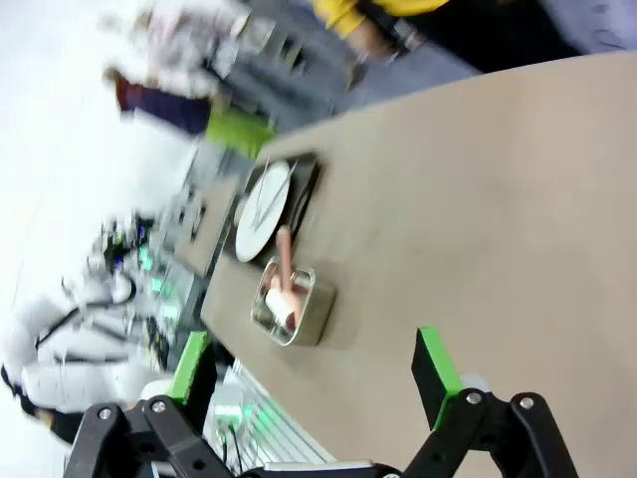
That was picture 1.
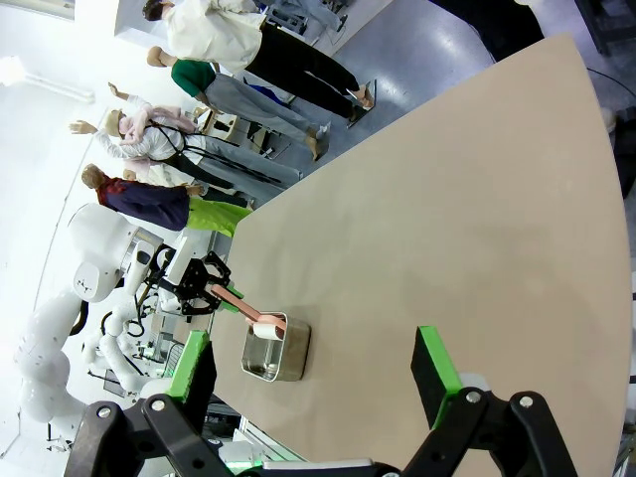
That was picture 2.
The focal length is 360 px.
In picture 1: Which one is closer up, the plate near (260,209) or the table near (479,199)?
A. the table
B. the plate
A
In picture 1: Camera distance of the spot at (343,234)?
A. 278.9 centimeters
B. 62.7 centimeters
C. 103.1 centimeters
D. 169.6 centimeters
B
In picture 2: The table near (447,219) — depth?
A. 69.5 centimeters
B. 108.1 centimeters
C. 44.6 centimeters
C
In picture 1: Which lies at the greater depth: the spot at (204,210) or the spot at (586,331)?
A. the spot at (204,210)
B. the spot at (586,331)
A
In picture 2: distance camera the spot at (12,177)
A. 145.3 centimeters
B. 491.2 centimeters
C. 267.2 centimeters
C
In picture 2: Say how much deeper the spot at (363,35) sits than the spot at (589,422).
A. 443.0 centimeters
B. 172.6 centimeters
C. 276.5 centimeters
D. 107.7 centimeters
C
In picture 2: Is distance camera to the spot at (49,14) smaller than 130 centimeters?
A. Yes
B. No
B
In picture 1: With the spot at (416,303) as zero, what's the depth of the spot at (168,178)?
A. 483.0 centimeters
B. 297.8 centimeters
B
